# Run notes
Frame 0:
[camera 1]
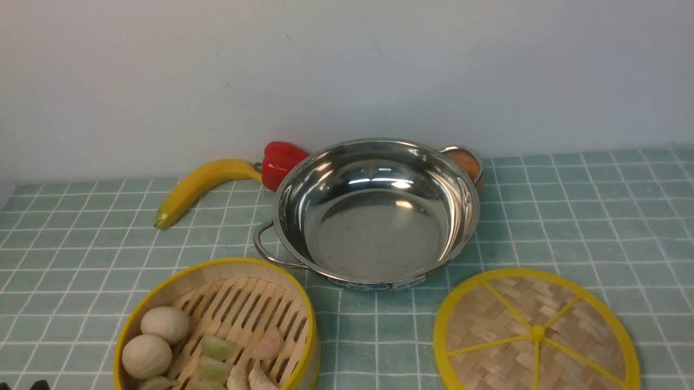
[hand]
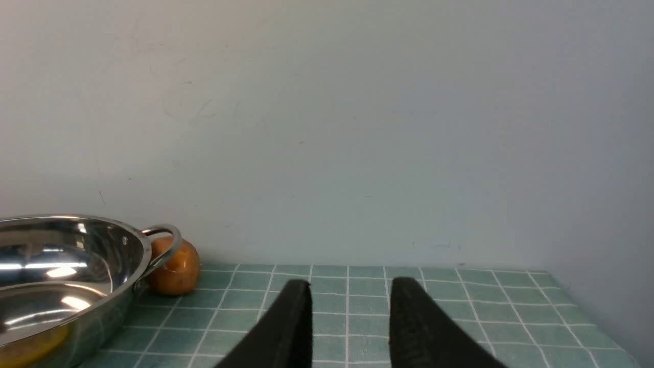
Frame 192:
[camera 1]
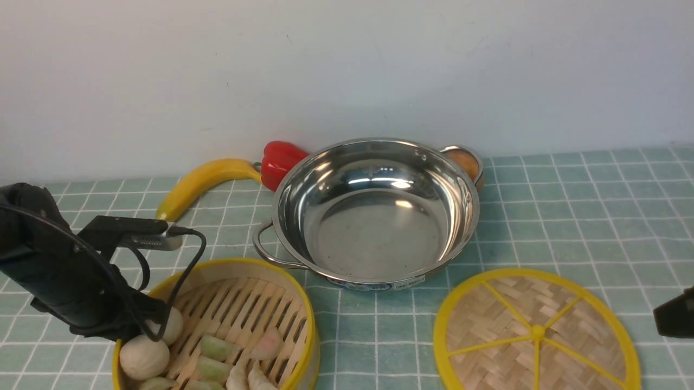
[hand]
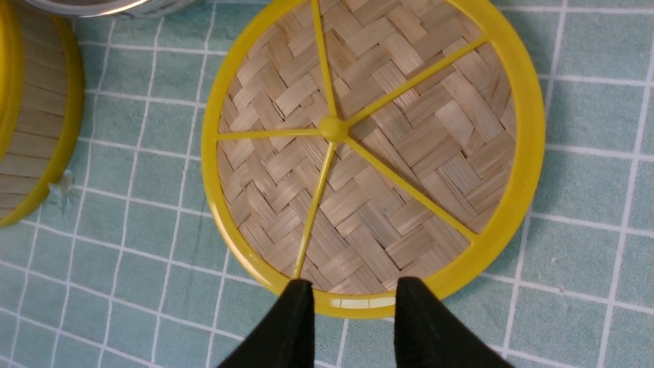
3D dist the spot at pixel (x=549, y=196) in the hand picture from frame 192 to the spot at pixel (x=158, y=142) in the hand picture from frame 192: 11 inches
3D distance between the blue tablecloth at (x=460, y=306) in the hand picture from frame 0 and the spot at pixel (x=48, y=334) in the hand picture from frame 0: 16 inches
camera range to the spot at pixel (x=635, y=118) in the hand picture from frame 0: 22 inches
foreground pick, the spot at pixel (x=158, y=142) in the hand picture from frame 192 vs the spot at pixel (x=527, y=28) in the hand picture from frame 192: the spot at pixel (x=527, y=28) in the hand picture from frame 192
